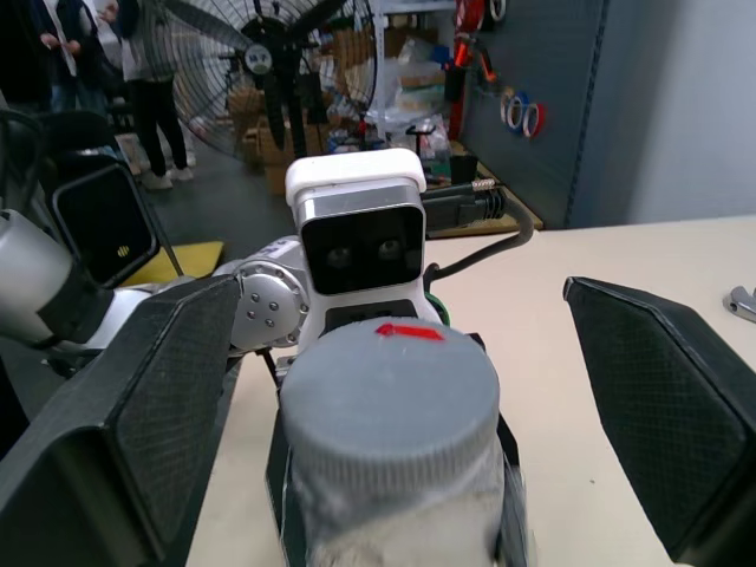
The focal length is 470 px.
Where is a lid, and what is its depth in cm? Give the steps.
Position in the image: (392, 412)
Edge pixels: (281, 405), (497, 405)
Size in pixels = 497 − 281 = 216 px
True size ≈ 4.1 cm
Depth = focal length × true size / size in pixels = 470 × 4.1 / 216 = 8.9 cm
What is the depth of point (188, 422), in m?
0.072
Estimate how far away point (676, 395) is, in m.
0.067
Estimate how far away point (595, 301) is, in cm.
9.0
